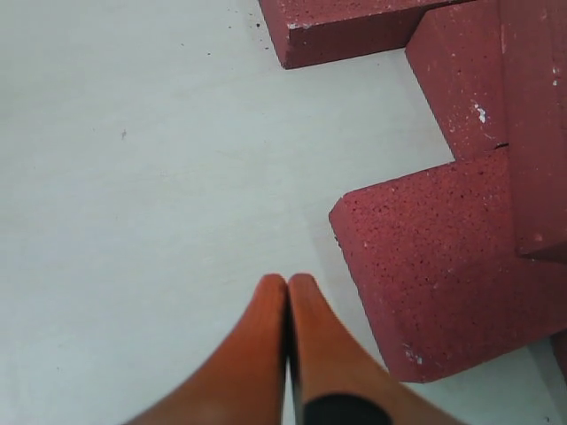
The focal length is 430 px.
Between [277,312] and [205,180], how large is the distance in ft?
0.78

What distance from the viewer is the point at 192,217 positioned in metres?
0.31

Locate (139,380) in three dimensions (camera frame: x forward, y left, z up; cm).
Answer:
(27.0, 8.8, -11.5)

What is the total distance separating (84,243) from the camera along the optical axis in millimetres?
295

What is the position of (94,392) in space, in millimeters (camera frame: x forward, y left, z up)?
(265, 113, -120)

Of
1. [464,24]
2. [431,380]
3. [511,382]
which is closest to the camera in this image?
[431,380]

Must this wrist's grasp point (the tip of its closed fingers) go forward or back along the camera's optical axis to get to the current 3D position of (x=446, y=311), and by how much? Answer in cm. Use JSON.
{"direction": "forward", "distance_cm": 13.8}

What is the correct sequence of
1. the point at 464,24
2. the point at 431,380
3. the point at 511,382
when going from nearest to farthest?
1. the point at 431,380
2. the point at 511,382
3. the point at 464,24

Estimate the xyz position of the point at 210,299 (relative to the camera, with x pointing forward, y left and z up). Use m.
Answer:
(0.292, 0.048, -0.071)

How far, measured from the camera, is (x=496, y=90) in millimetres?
319

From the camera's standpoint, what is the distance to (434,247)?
272 millimetres

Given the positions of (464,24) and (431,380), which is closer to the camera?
(431,380)

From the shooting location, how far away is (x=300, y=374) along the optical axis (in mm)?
74

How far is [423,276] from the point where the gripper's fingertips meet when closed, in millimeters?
168

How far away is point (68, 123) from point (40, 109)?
0.079ft

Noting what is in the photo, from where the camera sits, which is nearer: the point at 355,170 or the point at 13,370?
the point at 13,370

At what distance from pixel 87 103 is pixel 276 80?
0.485 feet

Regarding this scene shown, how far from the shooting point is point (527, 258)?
10.84 inches

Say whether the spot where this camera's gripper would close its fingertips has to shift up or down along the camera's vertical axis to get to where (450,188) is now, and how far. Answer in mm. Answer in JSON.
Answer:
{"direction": "up", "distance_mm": 35}

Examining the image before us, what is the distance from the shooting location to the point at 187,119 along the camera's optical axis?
337 millimetres

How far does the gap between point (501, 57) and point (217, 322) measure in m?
0.28

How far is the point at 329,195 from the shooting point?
32.8 centimetres

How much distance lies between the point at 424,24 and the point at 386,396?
34.1 centimetres

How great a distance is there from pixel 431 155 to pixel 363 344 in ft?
0.52

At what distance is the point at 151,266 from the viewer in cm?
29.5

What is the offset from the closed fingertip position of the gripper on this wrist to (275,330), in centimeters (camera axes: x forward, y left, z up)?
(-3.3, 0.3, 0.4)

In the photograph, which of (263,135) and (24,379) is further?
(263,135)
